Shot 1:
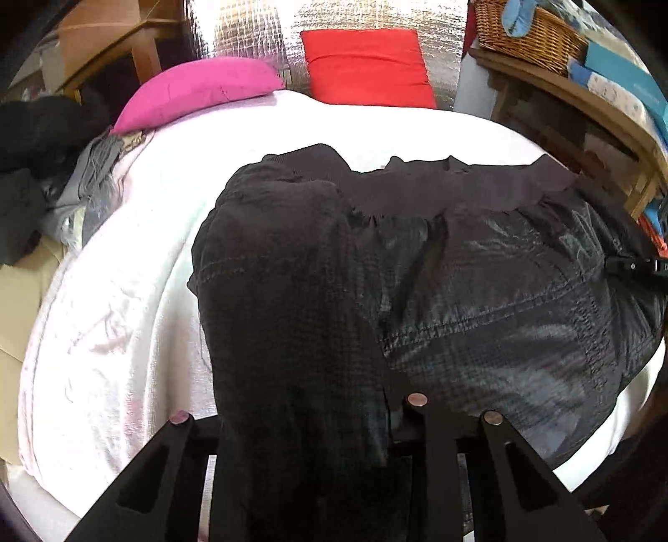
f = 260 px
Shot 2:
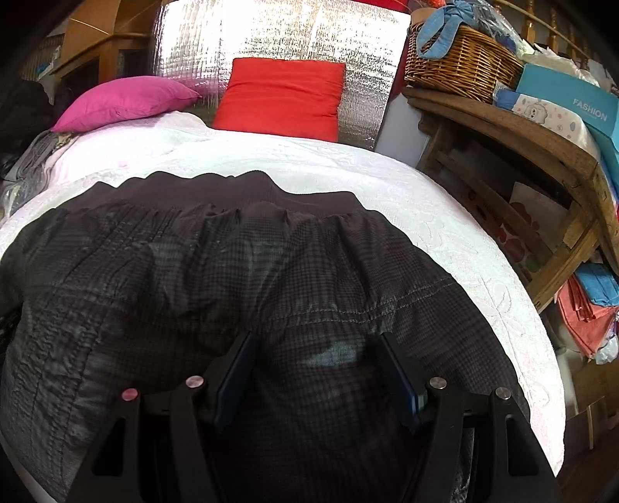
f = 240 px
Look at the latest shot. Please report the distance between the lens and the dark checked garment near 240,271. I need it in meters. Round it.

0.14

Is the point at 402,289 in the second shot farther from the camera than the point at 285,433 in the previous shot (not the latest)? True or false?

True.

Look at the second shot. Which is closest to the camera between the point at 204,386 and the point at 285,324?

point at 204,386

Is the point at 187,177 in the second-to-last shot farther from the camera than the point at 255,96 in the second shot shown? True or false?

False.

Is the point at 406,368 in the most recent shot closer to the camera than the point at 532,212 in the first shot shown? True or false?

True.

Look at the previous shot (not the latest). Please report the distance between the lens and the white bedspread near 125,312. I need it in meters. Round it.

0.21

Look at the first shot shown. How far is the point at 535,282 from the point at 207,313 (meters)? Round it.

0.20

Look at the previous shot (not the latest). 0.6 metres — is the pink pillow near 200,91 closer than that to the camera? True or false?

True.

